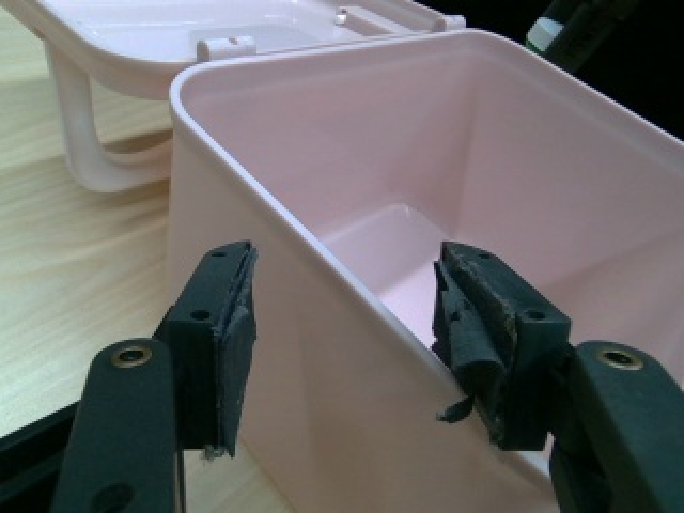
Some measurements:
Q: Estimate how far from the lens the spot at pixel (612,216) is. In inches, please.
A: 10.3 in
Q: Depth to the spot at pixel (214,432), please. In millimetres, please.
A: 73 mm
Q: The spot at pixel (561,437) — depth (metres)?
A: 0.074 m
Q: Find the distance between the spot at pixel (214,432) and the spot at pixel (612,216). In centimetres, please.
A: 25.7 cm
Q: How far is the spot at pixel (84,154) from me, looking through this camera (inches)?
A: 9.1 in
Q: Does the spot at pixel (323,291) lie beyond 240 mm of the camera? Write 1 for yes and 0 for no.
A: 0
